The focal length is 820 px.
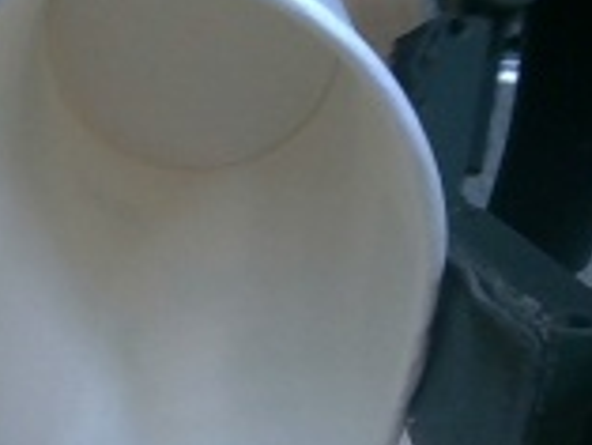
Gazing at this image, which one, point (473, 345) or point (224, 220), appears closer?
point (473, 345)

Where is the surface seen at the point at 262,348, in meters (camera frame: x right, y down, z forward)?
(-0.005, 0.017, 0.113)

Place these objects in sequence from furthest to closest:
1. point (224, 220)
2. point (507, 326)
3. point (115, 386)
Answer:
1. point (224, 220)
2. point (115, 386)
3. point (507, 326)

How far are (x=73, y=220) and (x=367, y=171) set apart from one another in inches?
1.84

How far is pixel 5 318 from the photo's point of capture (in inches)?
3.81

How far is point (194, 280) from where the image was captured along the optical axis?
0.126 metres

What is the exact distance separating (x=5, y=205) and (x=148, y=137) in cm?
4.5

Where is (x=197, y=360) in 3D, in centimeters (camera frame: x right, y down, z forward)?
(-1.4, 1.9, 11.5)

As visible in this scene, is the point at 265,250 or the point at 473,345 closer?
the point at 473,345

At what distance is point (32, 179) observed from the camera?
115 millimetres

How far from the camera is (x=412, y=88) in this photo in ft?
0.373

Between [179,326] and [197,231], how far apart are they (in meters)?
0.021

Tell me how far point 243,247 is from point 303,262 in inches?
0.58

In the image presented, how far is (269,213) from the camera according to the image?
0.435 ft

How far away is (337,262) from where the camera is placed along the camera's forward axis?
11.0 centimetres

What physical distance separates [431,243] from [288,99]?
5.8 centimetres

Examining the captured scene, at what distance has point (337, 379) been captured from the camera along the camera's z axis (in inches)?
4.05

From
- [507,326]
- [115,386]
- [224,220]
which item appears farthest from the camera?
[224,220]

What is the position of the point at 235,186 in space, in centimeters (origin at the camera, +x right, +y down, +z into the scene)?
(-1.1, -0.6, 14.3)

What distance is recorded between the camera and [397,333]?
97 mm

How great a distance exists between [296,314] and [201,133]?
4.5cm

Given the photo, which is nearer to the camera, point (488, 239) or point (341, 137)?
point (488, 239)

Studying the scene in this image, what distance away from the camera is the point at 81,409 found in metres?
0.102
